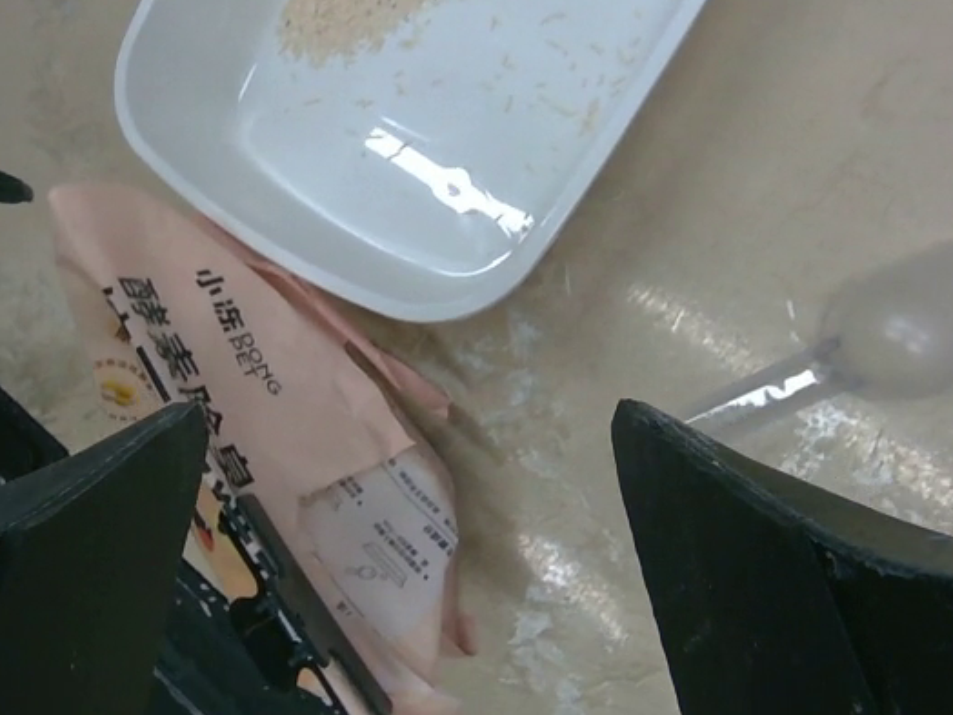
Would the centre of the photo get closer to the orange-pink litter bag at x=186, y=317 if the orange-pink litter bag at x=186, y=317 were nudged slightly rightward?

Yes

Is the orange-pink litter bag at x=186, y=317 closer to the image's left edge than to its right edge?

Yes

